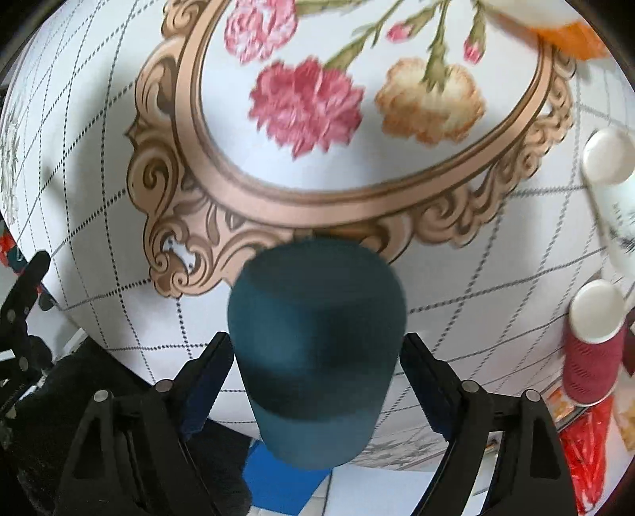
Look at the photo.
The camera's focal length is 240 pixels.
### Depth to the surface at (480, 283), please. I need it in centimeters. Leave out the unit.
11.9

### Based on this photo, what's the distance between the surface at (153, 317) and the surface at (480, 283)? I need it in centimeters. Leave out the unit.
22.3

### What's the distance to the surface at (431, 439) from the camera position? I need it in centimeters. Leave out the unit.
20.4

